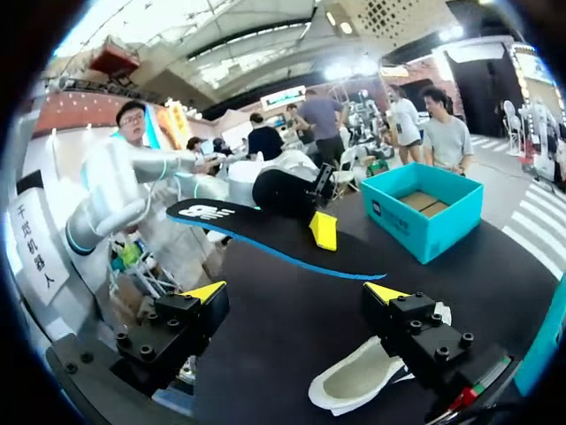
Q1. Say whether pixel column 330, row 91 sits closer to the lens than the insole located at column 266, row 232 does. Write 1 for yes and 0 for no.
A1. 0

Q2. Guess how far pixel column 381, row 71 is from the lens. Use m.
A2. 4.04m

Q3. Which one's nearer, pixel column 149, row 307 or pixel column 221, row 93?
A3. Pixel column 149, row 307

Q4. Tell me how far into the scene pixel column 409, row 85 sits, measured from the camera. Use m.
A4. 3.60m

Q5. Answer this for the image: pixel column 296, row 76 closer to the camera than pixel column 168, row 118? Write 1 for yes and 0 for no.
A5. 0

Q6. How far is pixel column 296, row 76 from pixel column 149, row 307? Use m.
A6. 6.93m

